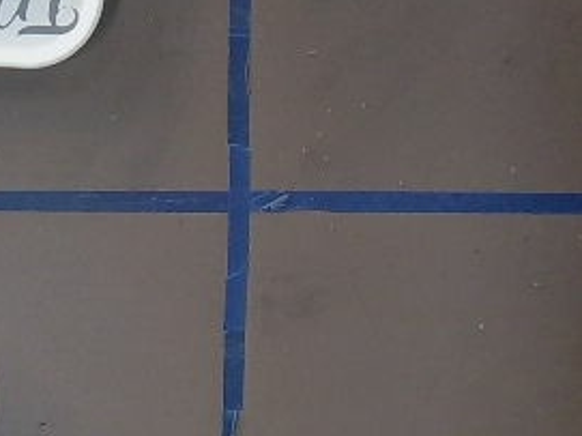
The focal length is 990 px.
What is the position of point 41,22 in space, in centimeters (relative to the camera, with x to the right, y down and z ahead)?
(-11.4, -9.0, 45.0)

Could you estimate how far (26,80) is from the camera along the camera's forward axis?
0.453 meters

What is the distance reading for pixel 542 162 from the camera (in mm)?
487

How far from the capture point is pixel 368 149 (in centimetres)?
47.6

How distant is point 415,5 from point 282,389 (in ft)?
0.628

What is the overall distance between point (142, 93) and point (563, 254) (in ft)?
0.704

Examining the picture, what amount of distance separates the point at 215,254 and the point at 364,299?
75 mm

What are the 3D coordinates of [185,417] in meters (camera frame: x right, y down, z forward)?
(-0.051, 0.097, 0.478)

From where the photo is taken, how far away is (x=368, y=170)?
47.7 centimetres

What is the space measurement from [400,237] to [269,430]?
0.113m

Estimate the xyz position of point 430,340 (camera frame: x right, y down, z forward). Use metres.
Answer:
(0.067, 0.059, 0.489)

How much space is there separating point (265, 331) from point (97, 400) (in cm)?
8.8

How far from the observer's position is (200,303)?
47.3cm

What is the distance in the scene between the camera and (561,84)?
484 mm

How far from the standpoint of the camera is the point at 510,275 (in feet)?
1.609

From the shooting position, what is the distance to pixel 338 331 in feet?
1.585

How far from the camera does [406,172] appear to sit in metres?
0.479

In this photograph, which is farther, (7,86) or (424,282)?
(424,282)

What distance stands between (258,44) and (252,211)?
0.078 metres
